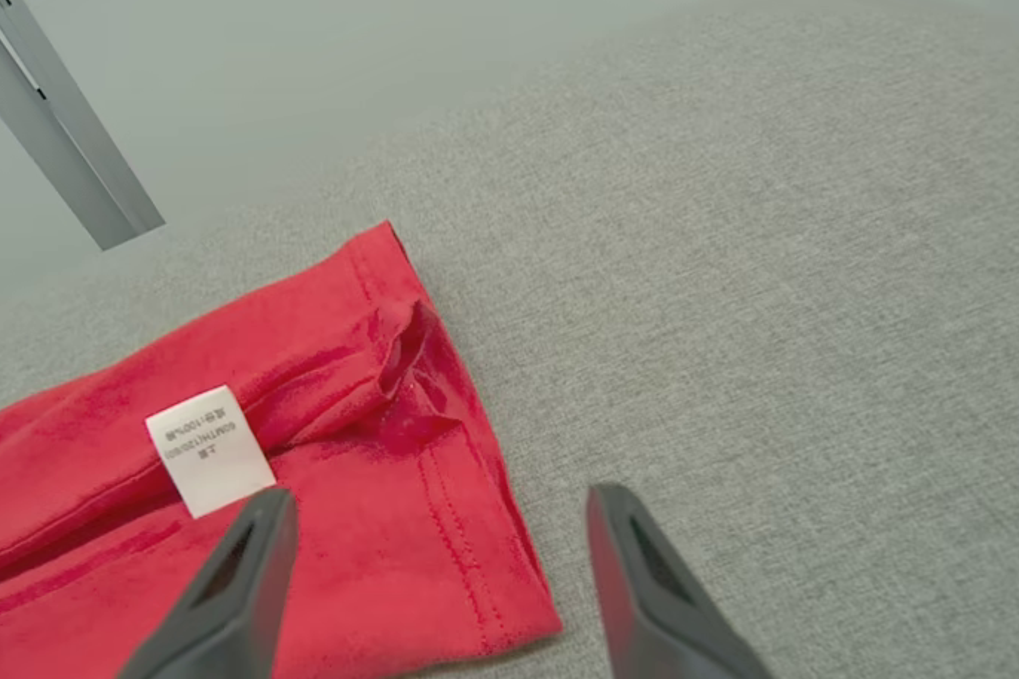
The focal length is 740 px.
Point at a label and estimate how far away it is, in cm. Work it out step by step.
Location: (213, 458)
Endpoints: (167, 470), (251, 432)
Apparent size = sqrt((251 - 167)^2 + (470 - 432)^2) = 92 px
Physical size: about 2.6 cm
Distance = focal length * physical size / apparent size = 740 * 2.6 / 92 = 20.9 cm
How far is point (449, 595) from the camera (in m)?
0.176
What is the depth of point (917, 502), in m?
0.165
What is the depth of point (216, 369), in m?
0.248
